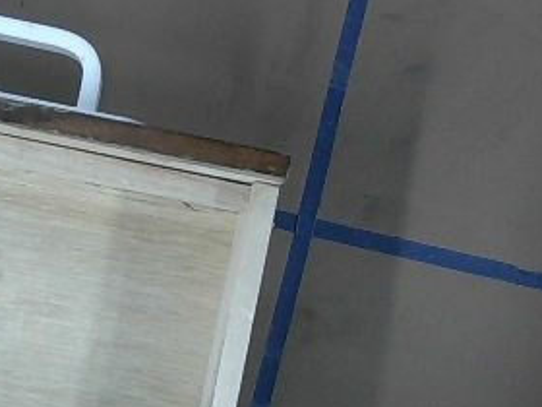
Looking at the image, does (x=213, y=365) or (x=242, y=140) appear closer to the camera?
(x=213, y=365)

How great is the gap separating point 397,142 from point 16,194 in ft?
0.708

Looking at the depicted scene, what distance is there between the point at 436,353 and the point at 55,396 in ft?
0.735

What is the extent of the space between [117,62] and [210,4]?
0.196ft

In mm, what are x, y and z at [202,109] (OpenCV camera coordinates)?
(-38, -51, 486)

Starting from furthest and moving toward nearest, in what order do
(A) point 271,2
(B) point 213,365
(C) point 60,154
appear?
(A) point 271,2
(B) point 213,365
(C) point 60,154

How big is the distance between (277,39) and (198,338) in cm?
18.0

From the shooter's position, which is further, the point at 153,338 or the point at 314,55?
the point at 314,55

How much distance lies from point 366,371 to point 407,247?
0.073m

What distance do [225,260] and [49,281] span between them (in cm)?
7.7

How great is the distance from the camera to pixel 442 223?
19.79 inches

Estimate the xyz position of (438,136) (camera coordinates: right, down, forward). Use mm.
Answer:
(91, -37, 498)

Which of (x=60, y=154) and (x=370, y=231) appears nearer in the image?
(x=60, y=154)

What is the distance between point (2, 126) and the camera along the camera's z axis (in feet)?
1.060

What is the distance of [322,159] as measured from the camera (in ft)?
1.621

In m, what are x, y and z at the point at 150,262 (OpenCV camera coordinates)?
(-0.052, 0.026, 0.386)

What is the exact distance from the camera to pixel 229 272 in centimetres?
38.6

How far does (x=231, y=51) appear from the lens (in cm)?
48.4

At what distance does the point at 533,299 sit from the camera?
51.1cm

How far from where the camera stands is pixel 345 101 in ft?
1.614

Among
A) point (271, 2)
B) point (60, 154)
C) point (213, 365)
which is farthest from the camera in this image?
point (271, 2)

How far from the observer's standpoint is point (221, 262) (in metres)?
0.391

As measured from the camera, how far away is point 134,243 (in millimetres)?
386
